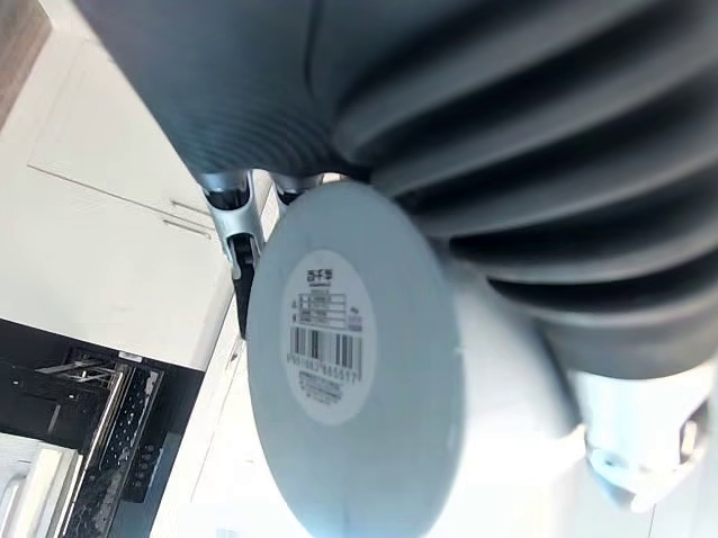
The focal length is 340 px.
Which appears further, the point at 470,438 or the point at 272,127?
the point at 272,127

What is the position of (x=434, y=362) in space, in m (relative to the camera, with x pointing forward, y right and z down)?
(0.058, 0.013, 0.016)

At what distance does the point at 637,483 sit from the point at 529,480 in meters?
0.026

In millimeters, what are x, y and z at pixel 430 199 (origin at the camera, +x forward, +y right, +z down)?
(64, 14, -13)

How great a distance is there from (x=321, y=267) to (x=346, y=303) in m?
0.012

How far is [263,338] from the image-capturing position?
10.2 cm

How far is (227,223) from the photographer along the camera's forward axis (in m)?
0.132

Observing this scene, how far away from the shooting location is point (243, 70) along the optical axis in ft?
0.204

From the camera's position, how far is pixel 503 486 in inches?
2.36

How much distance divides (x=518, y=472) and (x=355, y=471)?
33mm

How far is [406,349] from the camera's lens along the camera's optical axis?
2.45 inches

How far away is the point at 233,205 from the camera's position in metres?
0.126

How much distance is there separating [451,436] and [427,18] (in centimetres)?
6.2

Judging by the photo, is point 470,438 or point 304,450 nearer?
point 470,438

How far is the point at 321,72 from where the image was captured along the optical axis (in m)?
0.059

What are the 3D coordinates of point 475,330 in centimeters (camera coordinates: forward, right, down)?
(5.6, 2.0, 1.0)

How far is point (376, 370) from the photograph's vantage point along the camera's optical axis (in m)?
0.069

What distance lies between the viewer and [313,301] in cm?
8.5

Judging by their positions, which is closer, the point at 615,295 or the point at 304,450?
the point at 615,295

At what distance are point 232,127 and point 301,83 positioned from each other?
0.022 meters

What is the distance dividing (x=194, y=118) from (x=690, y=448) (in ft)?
0.406
